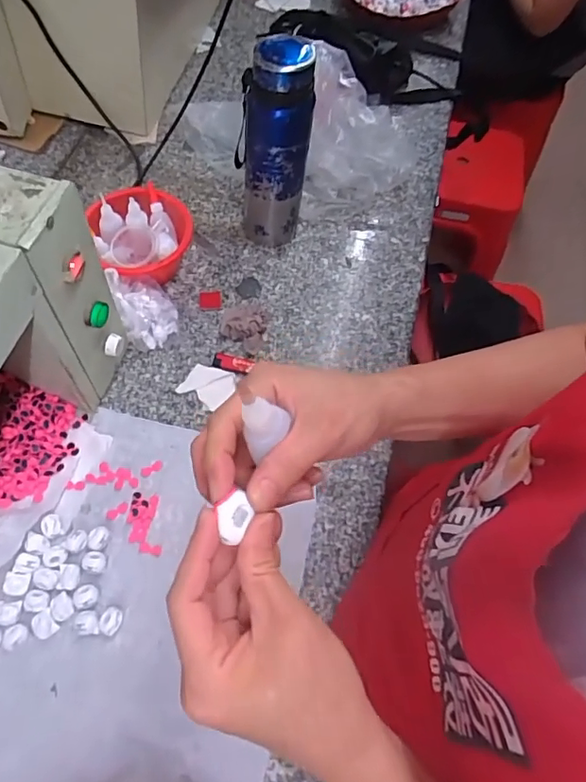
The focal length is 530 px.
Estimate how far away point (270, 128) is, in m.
0.651
